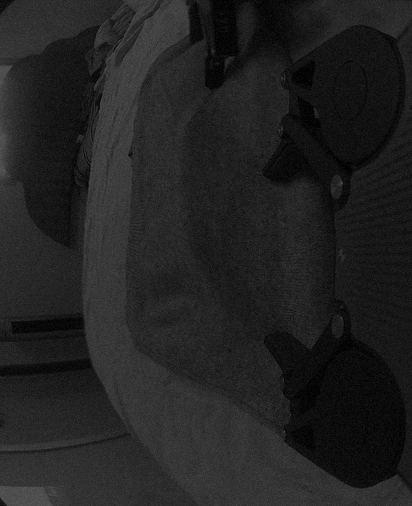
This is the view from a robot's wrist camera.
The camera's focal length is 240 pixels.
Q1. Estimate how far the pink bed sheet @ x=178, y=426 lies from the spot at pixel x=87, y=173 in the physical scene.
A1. 122.1 cm

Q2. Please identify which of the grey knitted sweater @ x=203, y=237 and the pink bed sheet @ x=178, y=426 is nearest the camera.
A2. the grey knitted sweater

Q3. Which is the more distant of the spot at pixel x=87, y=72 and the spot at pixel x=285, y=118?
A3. the spot at pixel x=87, y=72

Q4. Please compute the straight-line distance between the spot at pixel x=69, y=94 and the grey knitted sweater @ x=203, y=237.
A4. 177.1 cm

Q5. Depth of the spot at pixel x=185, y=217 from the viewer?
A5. 18.1 cm

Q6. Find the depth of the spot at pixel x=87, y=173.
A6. 107.1 cm

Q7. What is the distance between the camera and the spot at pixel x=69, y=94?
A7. 114.0 cm

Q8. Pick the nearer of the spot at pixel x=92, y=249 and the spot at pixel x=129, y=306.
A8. the spot at pixel x=129, y=306

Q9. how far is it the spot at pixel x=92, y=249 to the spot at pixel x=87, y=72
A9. 165.6 cm

